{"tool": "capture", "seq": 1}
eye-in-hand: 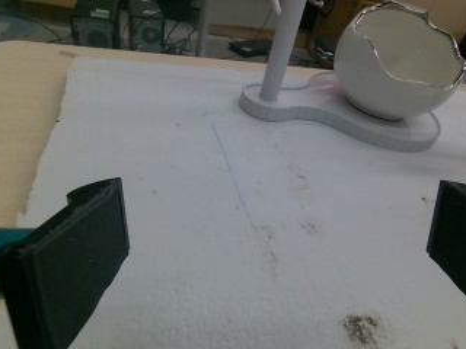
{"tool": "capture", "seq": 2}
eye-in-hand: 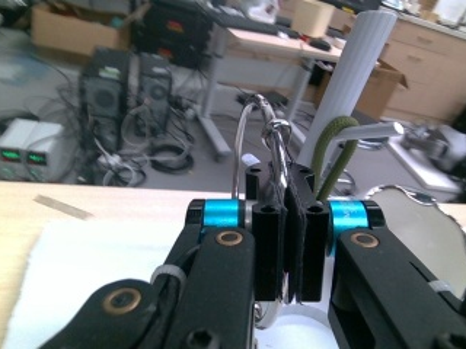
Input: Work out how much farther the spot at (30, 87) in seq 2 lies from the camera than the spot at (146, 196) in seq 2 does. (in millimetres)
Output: 1401 mm
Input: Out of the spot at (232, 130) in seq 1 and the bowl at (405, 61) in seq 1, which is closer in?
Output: the spot at (232, 130) in seq 1
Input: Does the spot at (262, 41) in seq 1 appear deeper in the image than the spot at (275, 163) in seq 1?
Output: yes
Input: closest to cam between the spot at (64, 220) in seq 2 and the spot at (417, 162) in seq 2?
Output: the spot at (64, 220) in seq 2
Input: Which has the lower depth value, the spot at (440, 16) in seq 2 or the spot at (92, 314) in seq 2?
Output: the spot at (92, 314) in seq 2
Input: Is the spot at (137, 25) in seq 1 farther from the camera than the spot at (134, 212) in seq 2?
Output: yes
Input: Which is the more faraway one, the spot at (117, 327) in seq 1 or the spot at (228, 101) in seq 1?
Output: the spot at (228, 101) in seq 1
